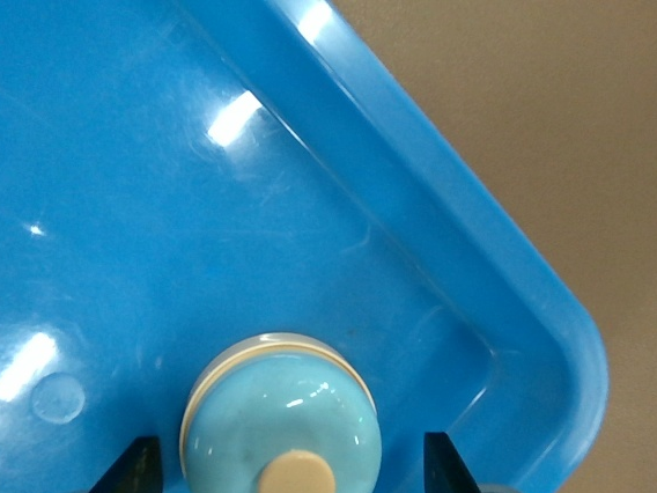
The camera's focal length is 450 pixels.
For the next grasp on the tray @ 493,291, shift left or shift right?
Right, that's it.
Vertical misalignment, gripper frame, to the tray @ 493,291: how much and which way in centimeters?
I'd say 5.8 cm up.
